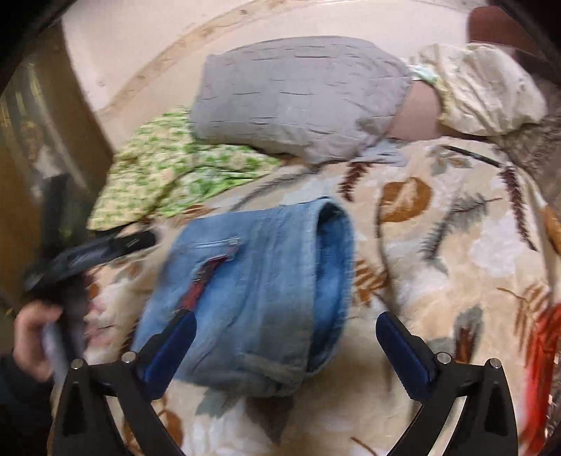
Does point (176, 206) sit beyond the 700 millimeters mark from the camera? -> no
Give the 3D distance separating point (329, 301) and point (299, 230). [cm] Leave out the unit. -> 7.1
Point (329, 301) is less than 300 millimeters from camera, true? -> yes
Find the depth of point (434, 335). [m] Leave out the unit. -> 0.130
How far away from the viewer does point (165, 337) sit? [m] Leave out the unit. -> 0.079
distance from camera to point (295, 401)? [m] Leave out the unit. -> 0.162
